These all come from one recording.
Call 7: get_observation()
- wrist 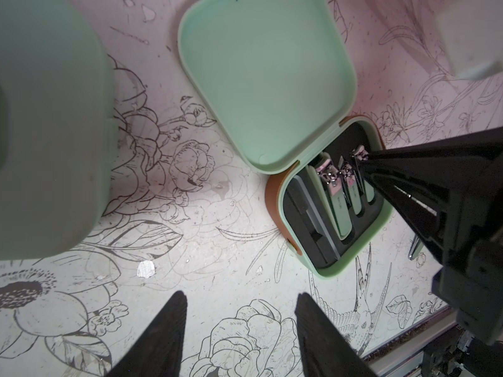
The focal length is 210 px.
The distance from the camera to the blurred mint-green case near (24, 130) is 8.1 cm.
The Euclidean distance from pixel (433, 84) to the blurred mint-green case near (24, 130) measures 32.4 cm.
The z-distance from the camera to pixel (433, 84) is 22.4 cm.
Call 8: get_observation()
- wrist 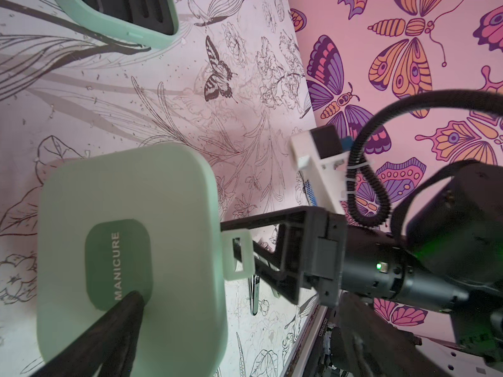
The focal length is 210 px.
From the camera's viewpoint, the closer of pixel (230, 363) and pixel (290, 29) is pixel (230, 363).
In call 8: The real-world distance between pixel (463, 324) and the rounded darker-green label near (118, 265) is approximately 25.1 cm.
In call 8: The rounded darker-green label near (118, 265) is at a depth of 9.9 cm.
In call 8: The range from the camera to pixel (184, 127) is 22.9 cm.
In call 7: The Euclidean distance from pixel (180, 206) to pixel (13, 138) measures 8.3 cm.
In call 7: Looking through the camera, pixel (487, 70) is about 7.8 cm away.
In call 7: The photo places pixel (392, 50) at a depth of 19.1 cm.
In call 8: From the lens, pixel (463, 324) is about 17.5 cm away.
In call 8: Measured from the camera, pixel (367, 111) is 54.4 cm away.
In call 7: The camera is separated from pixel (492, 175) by 9.8 cm.
